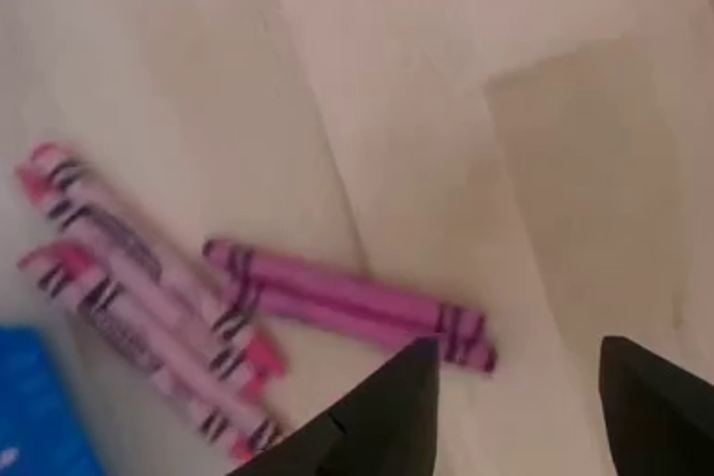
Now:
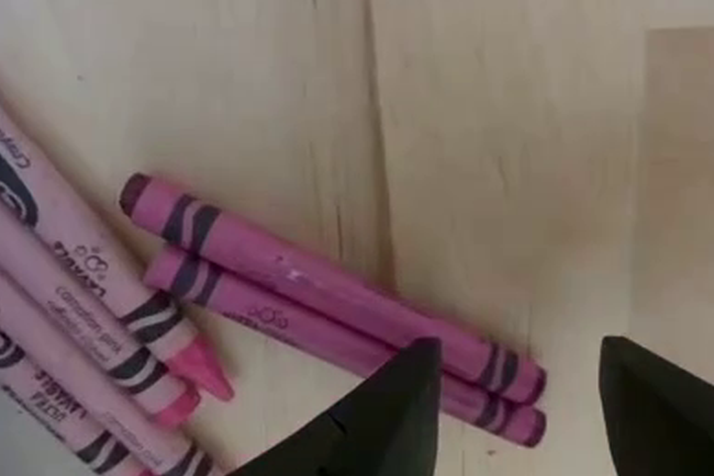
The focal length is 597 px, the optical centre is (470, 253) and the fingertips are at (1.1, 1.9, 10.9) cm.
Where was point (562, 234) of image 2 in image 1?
[470, 224]
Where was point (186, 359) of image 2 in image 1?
[253, 349]
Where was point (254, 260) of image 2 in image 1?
[279, 273]
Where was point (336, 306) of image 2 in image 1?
[336, 297]
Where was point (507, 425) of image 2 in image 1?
[468, 357]
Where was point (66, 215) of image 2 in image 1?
[175, 269]
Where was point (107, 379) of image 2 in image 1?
[209, 372]
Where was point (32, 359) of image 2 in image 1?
[167, 366]
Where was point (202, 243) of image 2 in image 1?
[249, 271]
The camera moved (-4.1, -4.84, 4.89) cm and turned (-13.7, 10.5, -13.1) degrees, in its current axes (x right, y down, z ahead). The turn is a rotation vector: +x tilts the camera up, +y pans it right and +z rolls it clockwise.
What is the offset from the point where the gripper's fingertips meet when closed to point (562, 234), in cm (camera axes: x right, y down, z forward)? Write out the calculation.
In image 1: (470, 224)
Lens distortion: small
Corrected for the turn = (470, 224) rotated by (13.7, -10.5, 13.1) degrees = (382, 63)
Disparity in x = 382 - 562 = -180 px
Pixels from centre = 382 - 470 = -88 px
Depth = (focal length * move right - pixels from centre * move ahead) / disparity = (597 * (-4.1) - (-88) * 4.89) / (-180) = (-2447.7 - (-430.32)) / (-180) = -2017.38 / (-180) = 11.2 cm
Right of the camera = (x - centre x) * depth / focal length = (562 - 470) * 11.2 / 597 = 1.7 cm
Down from the camera = (y - centre y) * depth / focal length = (234 - 253) * 11.2 / 597 = -0.4 cm
Offset = (right, down, depth) - fingertips = (1.7, -0.4, 11.2) - (1.1, 1.9, 10.9) = (0.6, -2.3, 0.3) cm
Is that point where the fingertips would close? no
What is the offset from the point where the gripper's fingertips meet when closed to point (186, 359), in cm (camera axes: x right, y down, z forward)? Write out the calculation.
In image 1: (253, 349)
Lens distortion: small
Corrected for the turn = (253, 349) rotated by (13.7, -10.5, 13.1) degrees = (118, 139)
Disparity in y = 139 - 359 = -220 px
Pixels from centre = 139 - 253 = -114 px
Depth = (focal length * move down - pixels from centre * move ahead) / disparity = (597 * (-4.84) - (-114) * 4.89) / (-220) = (-2889.48 - (-557.46)) / (-220) = -2332.02 / (-220) = 10.6 cm
Right of the camera = (x - centre x) * depth / focal length = (186 - 470) * 10.6 / 597 = -5.0 cm
Down from the camera = (y - centre y) * depth / focal length = (359 - 253) * 10.6 / 597 = 1.9 cm
Offset = (right, down, depth) - fingertips = (-5.0, 1.9, 10.6) - (1.1, 1.9, 10.9) = (-6.1, 0.0, -0.3) cm
Is that point where the fingertips would close? no
